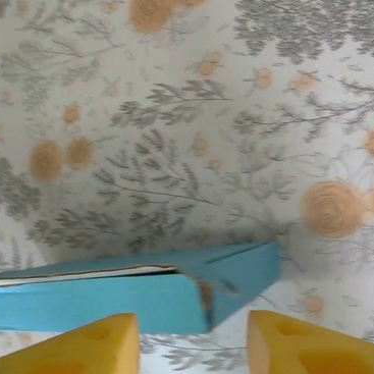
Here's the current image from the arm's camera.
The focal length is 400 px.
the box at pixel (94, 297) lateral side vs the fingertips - Left
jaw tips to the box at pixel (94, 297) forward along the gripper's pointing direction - 3.0 inches
